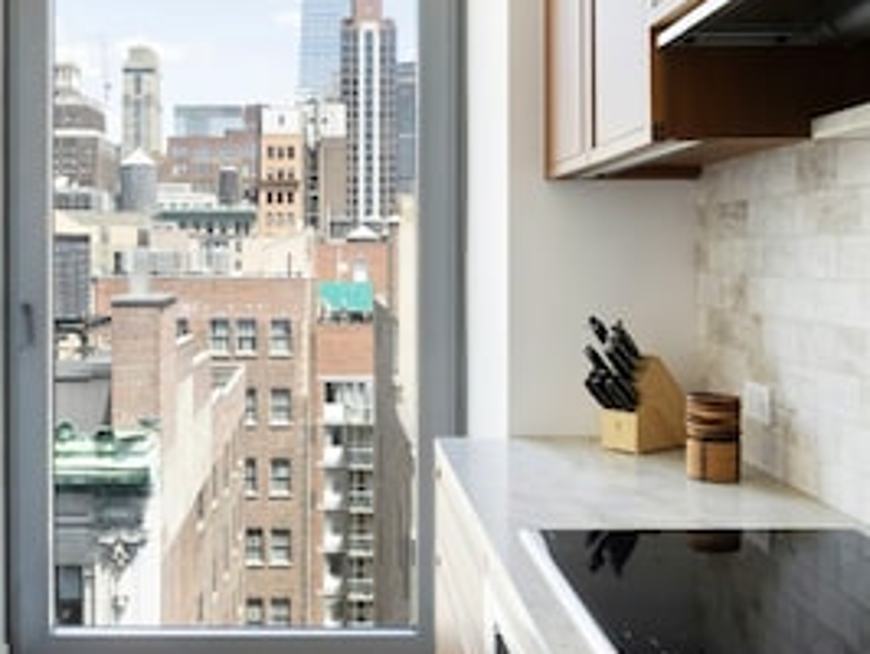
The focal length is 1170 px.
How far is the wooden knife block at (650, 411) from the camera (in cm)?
247.3
